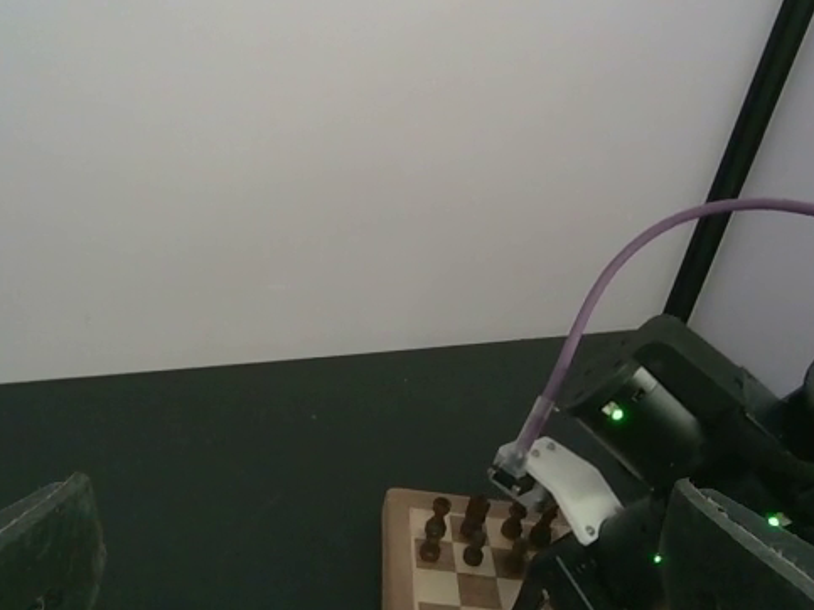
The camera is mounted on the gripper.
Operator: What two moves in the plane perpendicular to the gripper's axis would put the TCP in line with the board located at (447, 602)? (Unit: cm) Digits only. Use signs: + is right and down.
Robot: 4.4, 32.7
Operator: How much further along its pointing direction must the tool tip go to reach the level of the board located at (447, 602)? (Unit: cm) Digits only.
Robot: 25.6
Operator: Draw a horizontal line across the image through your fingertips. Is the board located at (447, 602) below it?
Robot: yes
